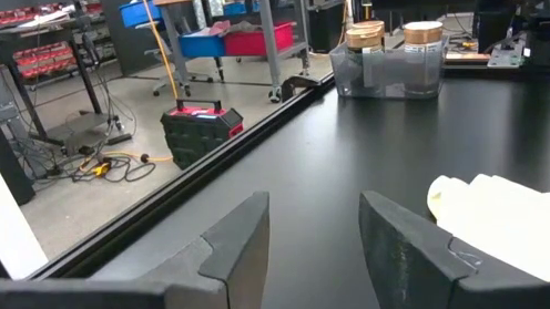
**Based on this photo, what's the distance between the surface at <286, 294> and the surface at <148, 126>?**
313.7 cm

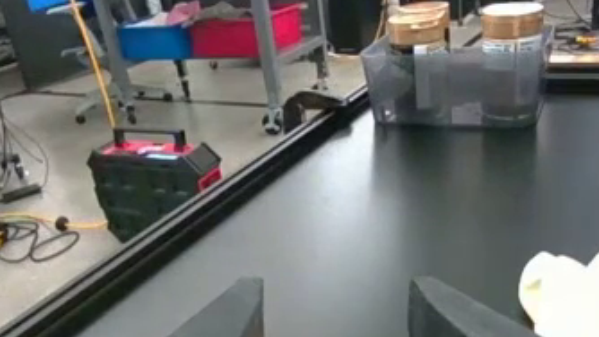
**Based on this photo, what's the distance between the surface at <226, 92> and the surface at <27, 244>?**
204.2 cm

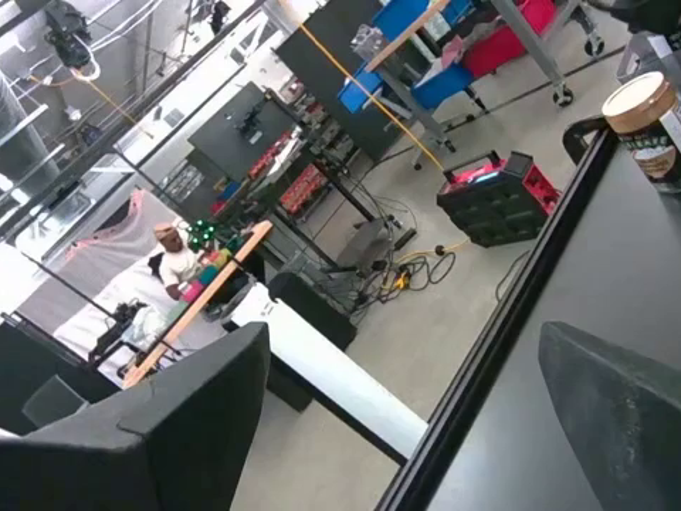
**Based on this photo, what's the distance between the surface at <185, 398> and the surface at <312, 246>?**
344.8 cm

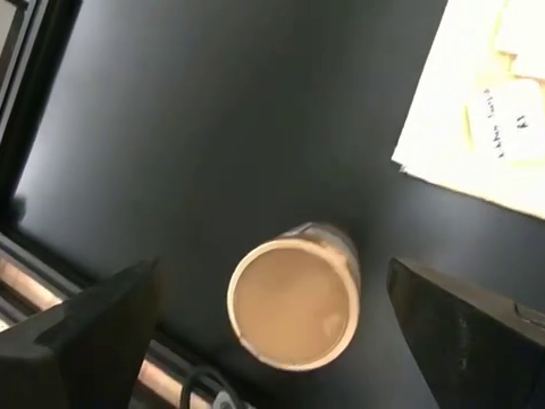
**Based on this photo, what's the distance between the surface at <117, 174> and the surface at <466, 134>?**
26.3 cm

